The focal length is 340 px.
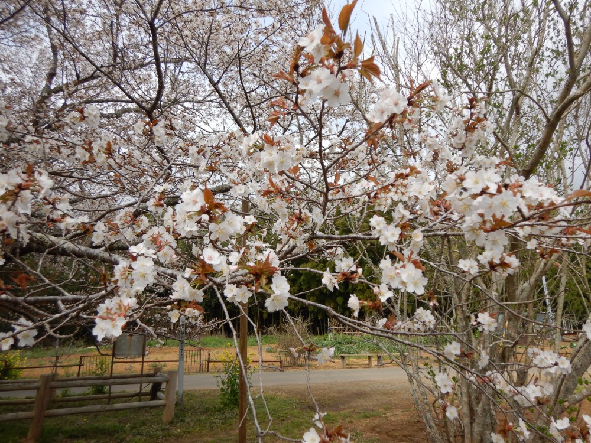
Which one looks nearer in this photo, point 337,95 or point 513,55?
point 337,95

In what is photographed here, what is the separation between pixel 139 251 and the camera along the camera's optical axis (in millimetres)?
1475

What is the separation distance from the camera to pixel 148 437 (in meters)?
4.45

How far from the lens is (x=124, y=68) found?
3.93m

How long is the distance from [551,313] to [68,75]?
19.2ft

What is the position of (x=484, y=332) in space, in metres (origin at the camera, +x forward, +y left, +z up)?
(2.93, -1.61, -0.95)

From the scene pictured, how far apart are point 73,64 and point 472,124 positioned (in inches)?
159

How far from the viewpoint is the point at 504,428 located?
2127 mm

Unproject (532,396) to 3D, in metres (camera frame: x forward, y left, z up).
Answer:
(2.19, -1.50, -1.11)

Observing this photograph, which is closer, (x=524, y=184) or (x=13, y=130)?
(x=524, y=184)

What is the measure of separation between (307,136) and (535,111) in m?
2.67

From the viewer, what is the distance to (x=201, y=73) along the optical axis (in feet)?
16.3

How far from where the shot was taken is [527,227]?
1.40m

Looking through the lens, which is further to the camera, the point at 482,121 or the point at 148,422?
the point at 148,422

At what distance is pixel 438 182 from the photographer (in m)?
2.81

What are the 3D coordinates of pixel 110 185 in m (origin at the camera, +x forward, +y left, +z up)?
(2.91, 1.56, 0.30)

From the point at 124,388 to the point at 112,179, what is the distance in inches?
236

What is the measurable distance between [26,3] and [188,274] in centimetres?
286

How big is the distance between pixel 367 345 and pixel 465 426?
29.0 ft

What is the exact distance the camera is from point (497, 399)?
3299 mm

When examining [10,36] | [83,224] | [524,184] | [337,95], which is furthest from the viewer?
[10,36]

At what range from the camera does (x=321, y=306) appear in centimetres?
157

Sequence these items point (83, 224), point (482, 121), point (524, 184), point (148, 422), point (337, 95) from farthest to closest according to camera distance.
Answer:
point (148, 422) → point (83, 224) → point (482, 121) → point (524, 184) → point (337, 95)
